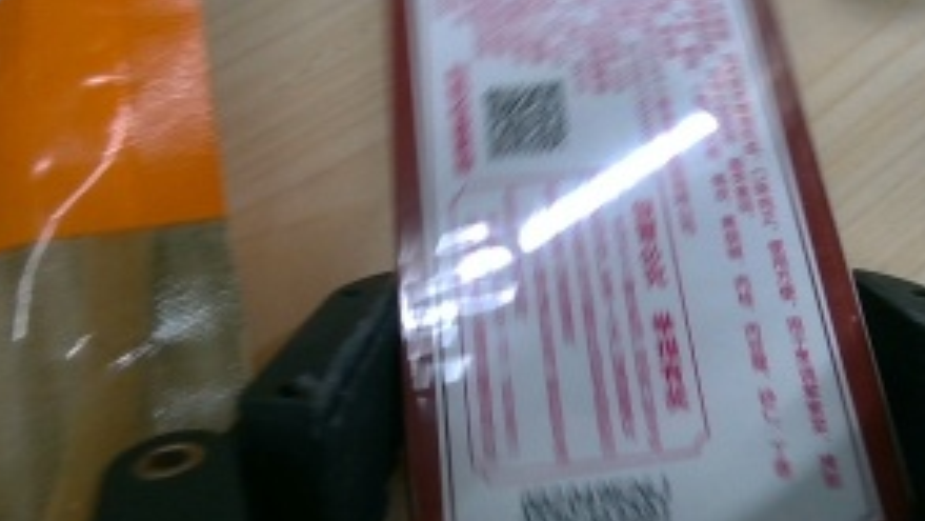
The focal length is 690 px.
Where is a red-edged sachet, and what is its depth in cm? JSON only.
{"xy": [617, 235], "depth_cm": 8.5}
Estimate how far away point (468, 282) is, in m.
0.084
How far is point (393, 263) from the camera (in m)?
0.116
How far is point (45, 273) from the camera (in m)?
0.083
